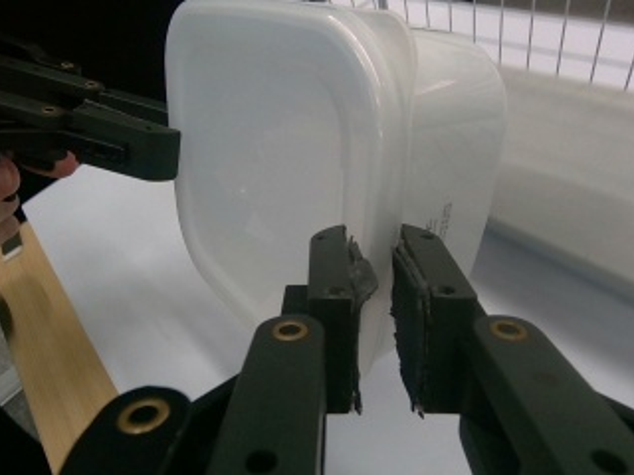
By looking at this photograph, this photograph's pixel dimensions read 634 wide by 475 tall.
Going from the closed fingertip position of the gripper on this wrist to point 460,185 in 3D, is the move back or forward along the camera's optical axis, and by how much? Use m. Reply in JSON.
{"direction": "forward", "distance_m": 0.040}

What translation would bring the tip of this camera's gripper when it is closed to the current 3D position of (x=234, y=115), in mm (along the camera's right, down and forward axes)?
(-44, -54, 51)

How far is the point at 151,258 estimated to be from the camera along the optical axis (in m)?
0.36

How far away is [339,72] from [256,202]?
7.4 cm

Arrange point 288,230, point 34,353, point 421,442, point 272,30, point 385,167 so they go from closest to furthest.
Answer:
point 385,167 < point 272,30 < point 288,230 < point 421,442 < point 34,353

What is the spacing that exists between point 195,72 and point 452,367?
0.15m

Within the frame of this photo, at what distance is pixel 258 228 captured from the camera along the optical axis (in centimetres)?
17.1

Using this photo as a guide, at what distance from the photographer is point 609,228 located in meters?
0.24

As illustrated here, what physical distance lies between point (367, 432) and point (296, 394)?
191mm

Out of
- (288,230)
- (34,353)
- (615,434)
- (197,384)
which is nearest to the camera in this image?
(615,434)

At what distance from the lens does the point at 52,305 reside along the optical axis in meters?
0.39

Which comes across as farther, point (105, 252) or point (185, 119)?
point (105, 252)

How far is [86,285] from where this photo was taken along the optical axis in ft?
1.20

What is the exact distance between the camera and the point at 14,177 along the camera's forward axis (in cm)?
17.9

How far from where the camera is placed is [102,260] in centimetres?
37.9

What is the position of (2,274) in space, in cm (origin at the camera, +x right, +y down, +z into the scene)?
(-31.8, 3.7, 44.6)

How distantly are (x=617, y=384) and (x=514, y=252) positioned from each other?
0.295ft

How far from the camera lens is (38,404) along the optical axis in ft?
1.07

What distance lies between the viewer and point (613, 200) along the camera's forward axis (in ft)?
0.81

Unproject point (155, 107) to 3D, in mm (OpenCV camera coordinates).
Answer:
(-74, -60, 200)

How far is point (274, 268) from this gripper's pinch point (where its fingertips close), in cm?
6.7

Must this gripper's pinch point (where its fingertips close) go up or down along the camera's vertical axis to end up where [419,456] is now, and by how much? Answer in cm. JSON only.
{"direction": "down", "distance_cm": 10.0}

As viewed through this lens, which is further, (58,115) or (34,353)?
(34,353)

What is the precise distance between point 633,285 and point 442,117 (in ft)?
0.55

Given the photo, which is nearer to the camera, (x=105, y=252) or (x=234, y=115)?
(x=234, y=115)

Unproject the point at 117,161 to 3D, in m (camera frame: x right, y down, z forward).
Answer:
(-0.081, -0.031, 0.178)

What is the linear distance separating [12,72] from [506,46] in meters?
0.38
